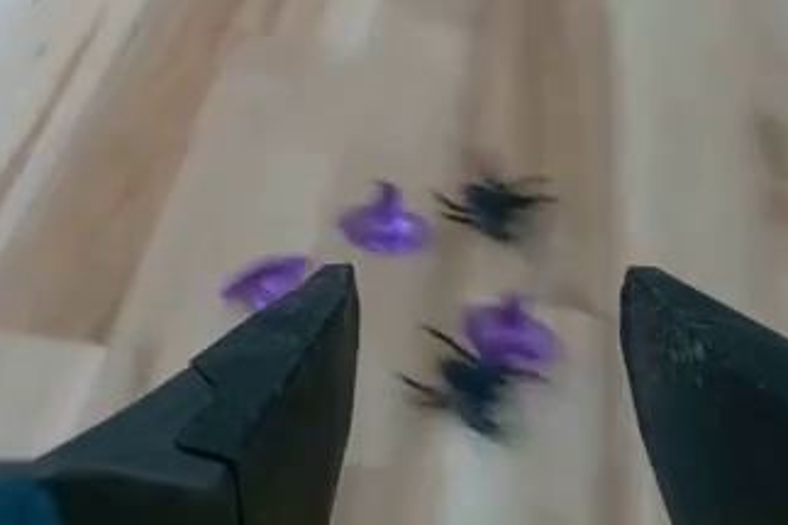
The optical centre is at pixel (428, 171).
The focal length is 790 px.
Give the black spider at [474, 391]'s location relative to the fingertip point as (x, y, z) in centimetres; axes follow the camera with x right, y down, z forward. [0.2, 3.6, 8.9]
